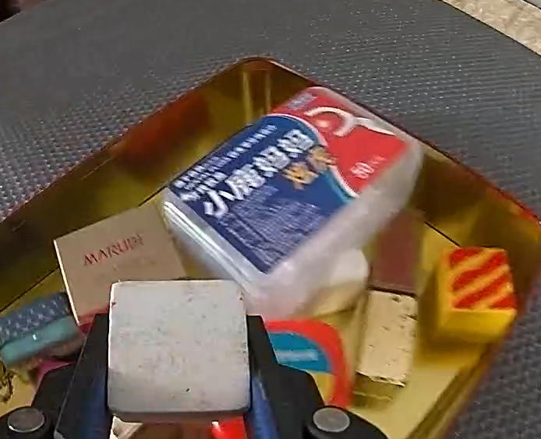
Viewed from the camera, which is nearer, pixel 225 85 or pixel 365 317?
pixel 365 317

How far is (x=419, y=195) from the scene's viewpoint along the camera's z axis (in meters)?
0.22

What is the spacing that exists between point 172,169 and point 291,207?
0.10 metres

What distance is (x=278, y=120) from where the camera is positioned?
0.19 metres

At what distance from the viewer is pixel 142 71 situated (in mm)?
323

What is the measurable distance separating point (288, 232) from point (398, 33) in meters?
0.24

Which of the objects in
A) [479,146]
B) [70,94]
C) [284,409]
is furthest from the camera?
[70,94]

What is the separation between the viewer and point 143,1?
0.39 metres

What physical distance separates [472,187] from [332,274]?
2.84 inches

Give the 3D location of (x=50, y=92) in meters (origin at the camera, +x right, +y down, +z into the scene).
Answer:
(-0.159, -0.095, 0.317)

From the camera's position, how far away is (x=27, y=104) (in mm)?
311

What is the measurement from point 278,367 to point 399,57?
0.28 m

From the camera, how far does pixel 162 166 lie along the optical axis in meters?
0.24

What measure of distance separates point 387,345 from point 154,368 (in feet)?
0.36

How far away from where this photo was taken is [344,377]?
0.523 feet

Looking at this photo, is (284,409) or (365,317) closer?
(284,409)

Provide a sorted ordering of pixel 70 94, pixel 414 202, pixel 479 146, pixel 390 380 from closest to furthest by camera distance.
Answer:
pixel 390 380 → pixel 414 202 → pixel 479 146 → pixel 70 94

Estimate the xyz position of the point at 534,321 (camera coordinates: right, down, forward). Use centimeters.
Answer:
(12.7, 4.7, 19.9)

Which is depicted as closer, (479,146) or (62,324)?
(62,324)

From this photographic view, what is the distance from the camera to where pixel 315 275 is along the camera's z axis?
174 mm

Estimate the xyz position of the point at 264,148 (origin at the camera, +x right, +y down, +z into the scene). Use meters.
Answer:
(-0.002, -0.027, 0.185)

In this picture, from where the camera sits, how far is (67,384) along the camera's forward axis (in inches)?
3.38

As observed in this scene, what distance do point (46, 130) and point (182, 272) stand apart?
0.593 feet
